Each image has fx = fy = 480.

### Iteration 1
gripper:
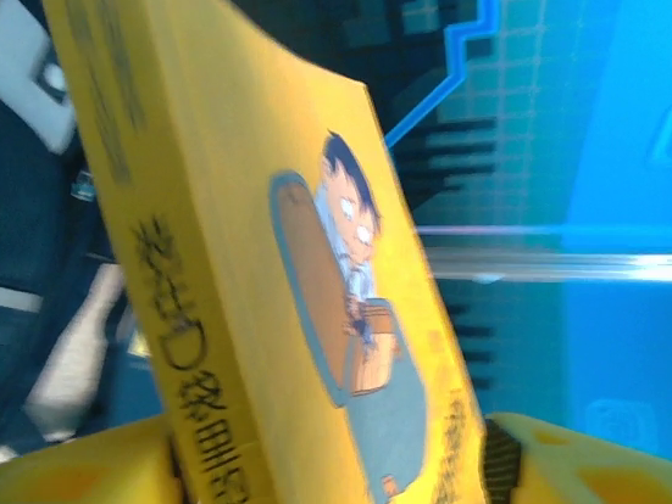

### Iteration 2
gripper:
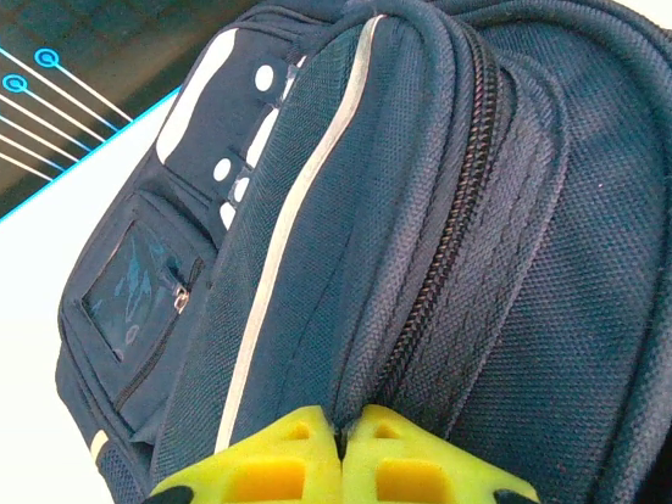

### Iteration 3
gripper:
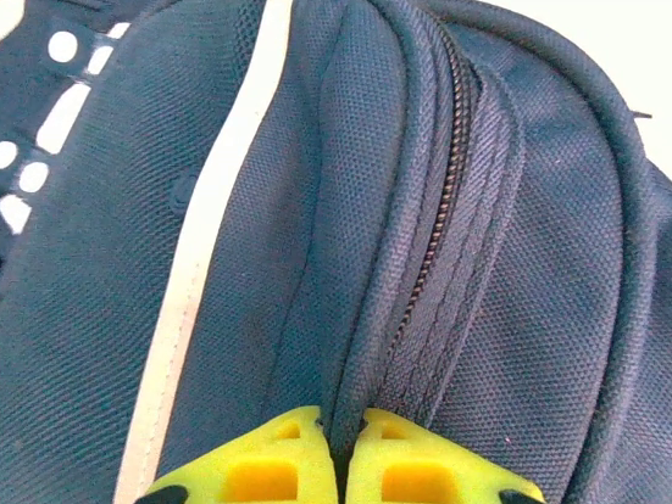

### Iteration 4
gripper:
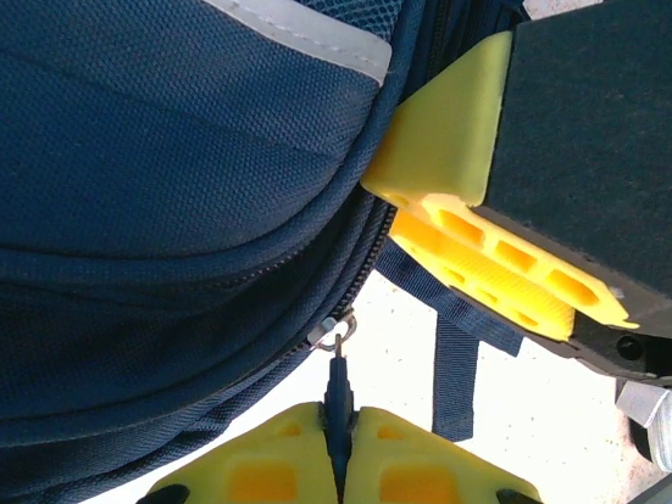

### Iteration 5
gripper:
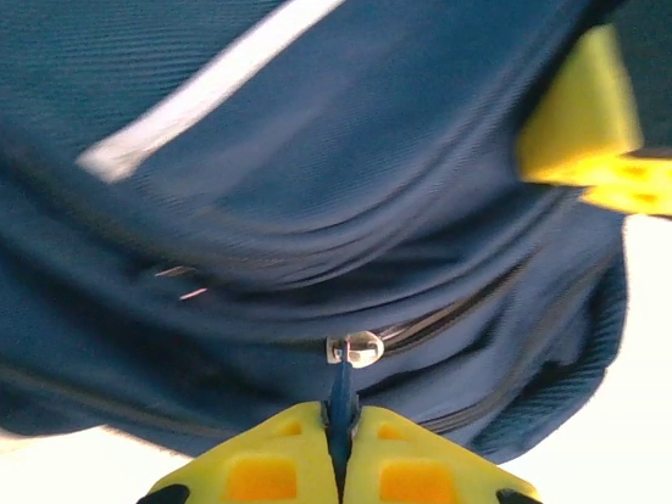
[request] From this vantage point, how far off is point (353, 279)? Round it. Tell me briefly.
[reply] Somewhere near 5 inches.
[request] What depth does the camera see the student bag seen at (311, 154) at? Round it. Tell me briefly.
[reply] Maybe 5 inches.
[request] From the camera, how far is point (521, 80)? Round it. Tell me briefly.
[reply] Depth: 5 inches.
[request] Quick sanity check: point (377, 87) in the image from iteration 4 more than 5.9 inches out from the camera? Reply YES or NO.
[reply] NO
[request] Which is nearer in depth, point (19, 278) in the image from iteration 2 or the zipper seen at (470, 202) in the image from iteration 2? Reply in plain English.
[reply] Looks like the zipper seen at (470, 202) in the image from iteration 2.
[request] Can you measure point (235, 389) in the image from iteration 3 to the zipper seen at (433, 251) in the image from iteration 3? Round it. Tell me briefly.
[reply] 2 inches
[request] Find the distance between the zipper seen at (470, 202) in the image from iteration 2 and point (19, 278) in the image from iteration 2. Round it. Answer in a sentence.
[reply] It's about 20 inches.
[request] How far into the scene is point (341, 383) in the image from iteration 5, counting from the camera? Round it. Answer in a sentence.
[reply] I'd estimate 3 inches.
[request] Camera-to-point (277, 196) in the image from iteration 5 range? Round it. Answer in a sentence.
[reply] It's about 4 inches away.
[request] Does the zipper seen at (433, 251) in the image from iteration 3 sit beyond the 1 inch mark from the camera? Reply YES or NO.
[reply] YES
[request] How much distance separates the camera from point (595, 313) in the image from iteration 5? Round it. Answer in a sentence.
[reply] I'd say 8 inches.
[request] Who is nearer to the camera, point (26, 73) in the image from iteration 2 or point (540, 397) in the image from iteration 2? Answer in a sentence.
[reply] Point (540, 397) in the image from iteration 2 is closest.
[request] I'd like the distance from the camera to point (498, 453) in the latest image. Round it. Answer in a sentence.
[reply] Point (498, 453) in the latest image sits about 7 inches away.
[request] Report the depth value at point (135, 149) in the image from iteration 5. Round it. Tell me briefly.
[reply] 4 inches or so.
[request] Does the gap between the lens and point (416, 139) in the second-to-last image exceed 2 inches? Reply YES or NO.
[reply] YES
